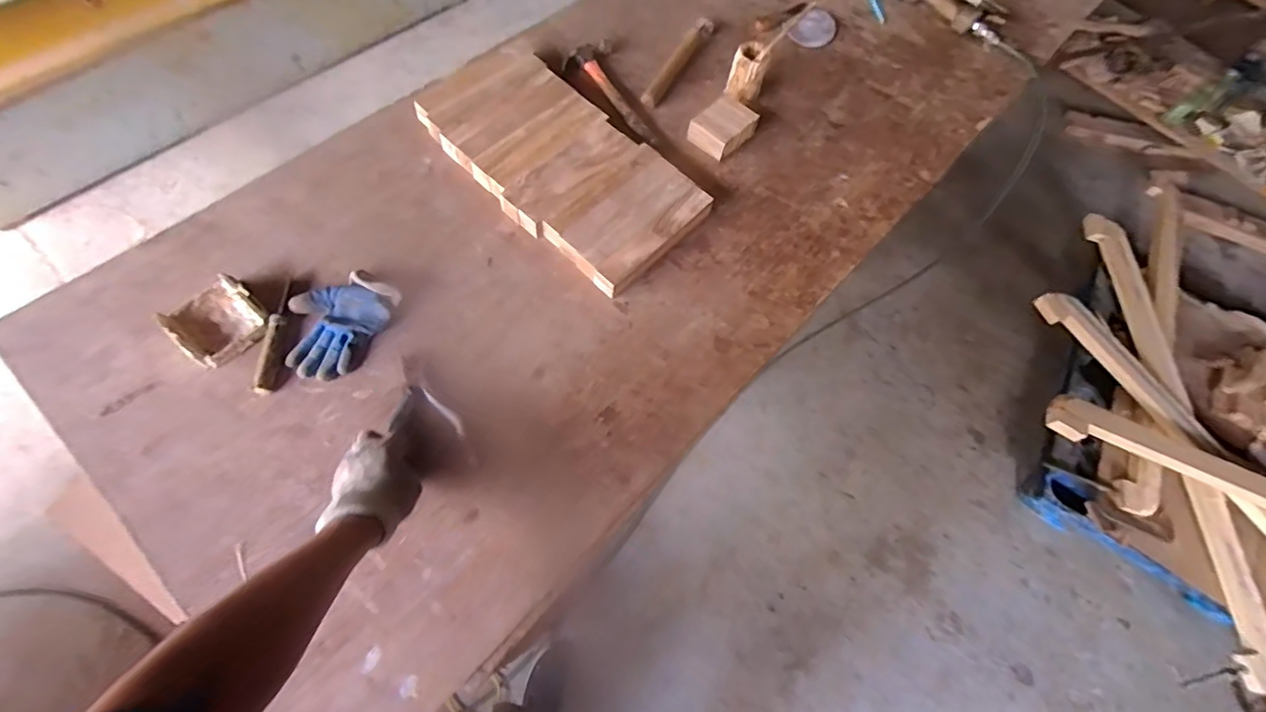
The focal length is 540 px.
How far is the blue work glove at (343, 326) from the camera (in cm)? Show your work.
Opposite edges: (288, 302), (401, 302)
True span across the view ≈ 17.1 cm
Span in pixels = 401 - 288 = 113 px
Distance = focal length × true span / span in pixels = 540 × 17.1 / 113 = 81.7 cm
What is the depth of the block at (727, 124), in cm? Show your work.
Opposite edges: (697, 148), (746, 106)
True span across the view ≈ 12.2 cm
Span in pixels = √((746 - 697)² + (148 - 106)²) = 65 px
Distance = focal length × true span / span in pixels = 540 × 12.2 / 65 = 101.4 cm
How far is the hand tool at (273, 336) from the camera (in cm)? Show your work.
Opposite edges: (290, 277), (265, 394)
True span across the view ≈ 17.7 cm
Span in pixels = √((290 - 265)² + (394 - 277)²) = 120 px
Distance = focal length × true span / span in pixels = 540 × 17.7 / 120 = 79.7 cm
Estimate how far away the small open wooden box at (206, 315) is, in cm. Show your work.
Opposite edges: (179, 349), (256, 298)
True span across the view ≈ 13.5 cm
Span in pixels = √((256 - 179)² + (349 - 298)²) = 92 px
Distance = focal length × true span / span in pixels = 540 × 13.5 / 92 = 79.2 cm
